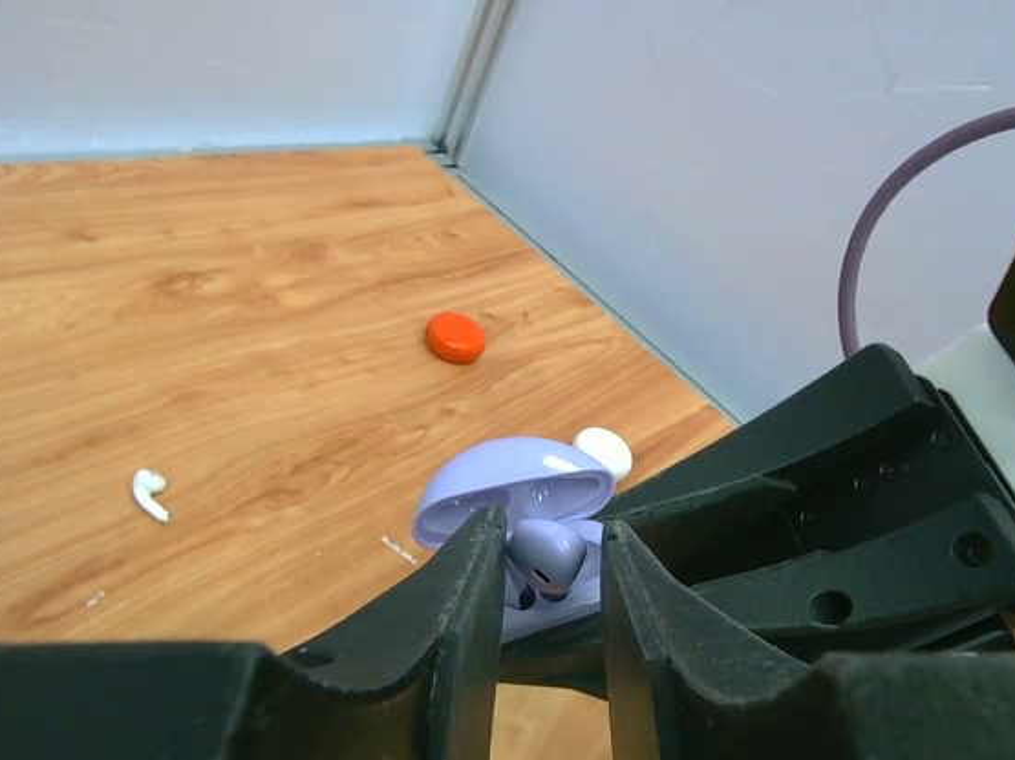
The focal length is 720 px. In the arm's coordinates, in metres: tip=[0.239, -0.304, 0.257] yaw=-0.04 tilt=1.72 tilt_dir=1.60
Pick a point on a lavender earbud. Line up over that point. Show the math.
Lavender earbud: pixel (549, 552)
Spot straight below the gripper: (550, 533)
Error right in the image ≈ 0.000 m
Error up in the image ≈ -0.005 m
Image right, in the arm's axes = (cos(yaw), sin(yaw)) = (cos(-0.04), sin(-0.04)) = (0.999, -0.040)
Image up, in the arm's axes = (-sin(yaw), cos(yaw)) = (0.040, 0.999)
Move = error right · image right + error up · image up = 0.000 · (0.999, -0.040) + (-0.005) · (0.040, 0.999) = (0.000, -0.005) m
Target = tip + move = (0.239, -0.304) + (0.000, -0.005) = (0.239, -0.309) m
Distance to move = √(0.000² + (-0.005)²) = 0.005 m
Lined up before the move (within 0.02 m)? 0.005 < 0.02, so yes
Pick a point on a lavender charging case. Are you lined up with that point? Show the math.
Lavender charging case: pixel (533, 475)
Spot straight below the gripper: (550, 533)
Error right in the image ≈ -0.007 m
Error up in the image ≈ 0.010 m
Image right, in the arm's axes = (cos(yaw), sin(yaw)) = (cos(-0.04), sin(-0.04)) = (0.999, -0.040)
Image up, in the arm's axes = (-sin(yaw), cos(yaw)) = (0.040, 0.999)
Move = error right · image right + error up · image up = -0.007 · (0.999, -0.040) + 0.010 · (0.040, 0.999) = (-0.007, 0.010) m
Target = tip + move = (0.239, -0.304) + (-0.007, 0.010) = (0.232, -0.294) m
Distance to move = √((-0.007)² + 0.010²) = 0.012 m
Lined up (within 0.02 m)? 0.012 < 0.02, so yes
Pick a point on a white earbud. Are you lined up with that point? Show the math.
White earbud: pixel (150, 483)
Spot straight below the gripper: (550, 533)
Error right in the image ≈ -0.143 m
Error up in the image ≈ 0.171 m
Image right, in the arm's axes = (cos(yaw), sin(yaw)) = (cos(-0.04), sin(-0.04)) = (0.999, -0.040)
Image up, in the arm's axes = (-sin(yaw), cos(yaw)) = (0.040, 0.999)
Move = error right · image right + error up · image up = -0.143 · (0.999, -0.040) + 0.171 · (0.040, 0.999) = (-0.136, 0.177) m
Target = tip + move = (0.239, -0.304) + (-0.136, 0.177) = (0.103, -0.127) m
Distance to move = √((-0.136)² + 0.177²) = 0.223 m
Lined up (within 0.02 m)? 0.223 ≥ 0.02, so no
